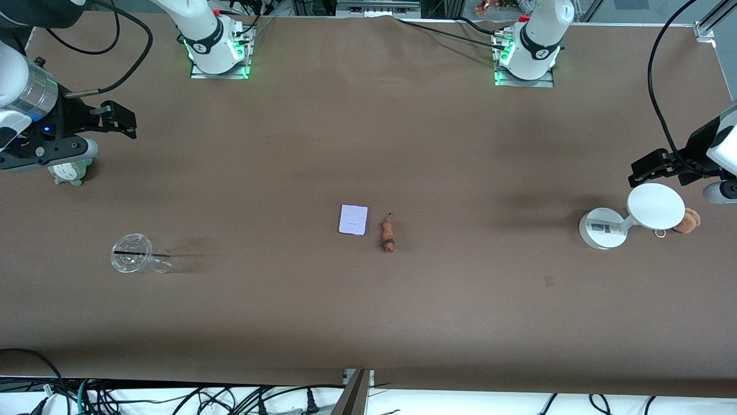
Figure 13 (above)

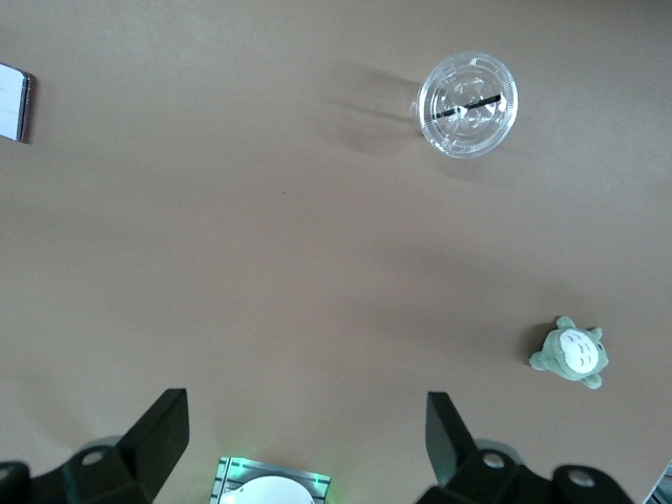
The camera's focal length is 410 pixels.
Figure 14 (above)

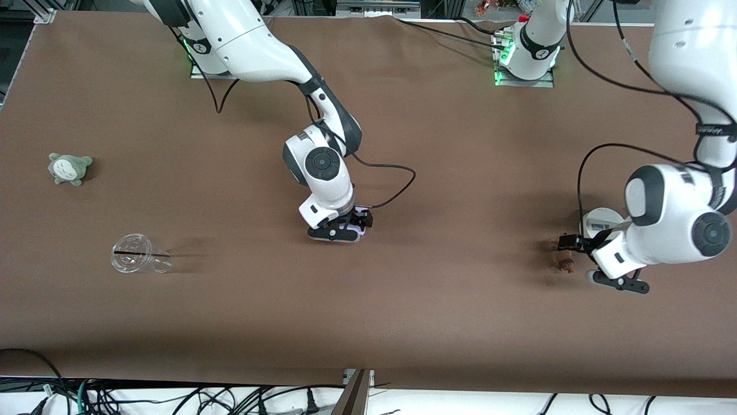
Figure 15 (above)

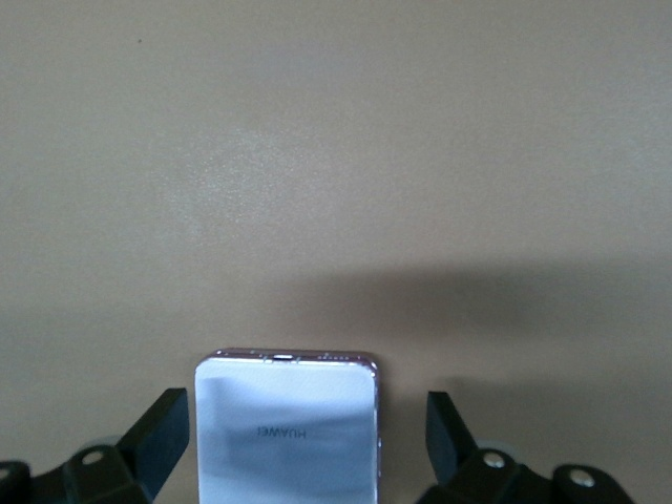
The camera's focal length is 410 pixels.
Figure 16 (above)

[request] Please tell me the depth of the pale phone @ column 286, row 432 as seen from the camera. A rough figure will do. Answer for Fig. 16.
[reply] 6 inches
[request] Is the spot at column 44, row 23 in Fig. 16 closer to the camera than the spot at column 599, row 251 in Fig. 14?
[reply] yes
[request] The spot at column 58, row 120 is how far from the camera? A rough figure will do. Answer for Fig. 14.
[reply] 20 inches
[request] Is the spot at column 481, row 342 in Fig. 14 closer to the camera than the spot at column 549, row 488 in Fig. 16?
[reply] no
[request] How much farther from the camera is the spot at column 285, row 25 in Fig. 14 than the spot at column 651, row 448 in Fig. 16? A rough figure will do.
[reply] 13 inches
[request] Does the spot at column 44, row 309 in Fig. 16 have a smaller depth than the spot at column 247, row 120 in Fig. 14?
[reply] yes
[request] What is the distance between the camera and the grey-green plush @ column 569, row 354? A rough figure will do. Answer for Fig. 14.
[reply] 22 inches
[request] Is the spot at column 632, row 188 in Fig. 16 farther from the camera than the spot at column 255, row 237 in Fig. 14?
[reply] no
